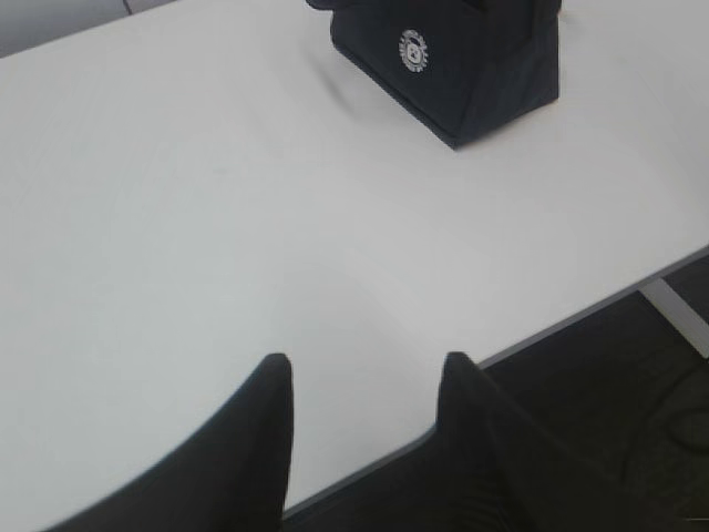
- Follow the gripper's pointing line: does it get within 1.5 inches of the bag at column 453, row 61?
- Nope
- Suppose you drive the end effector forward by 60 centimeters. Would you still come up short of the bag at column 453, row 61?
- Nope
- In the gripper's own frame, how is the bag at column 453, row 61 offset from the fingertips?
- Right by 2.9 inches, up by 2.3 inches and forward by 14.3 inches
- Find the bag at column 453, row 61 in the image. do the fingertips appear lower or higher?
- Lower
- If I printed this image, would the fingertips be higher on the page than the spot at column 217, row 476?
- Yep
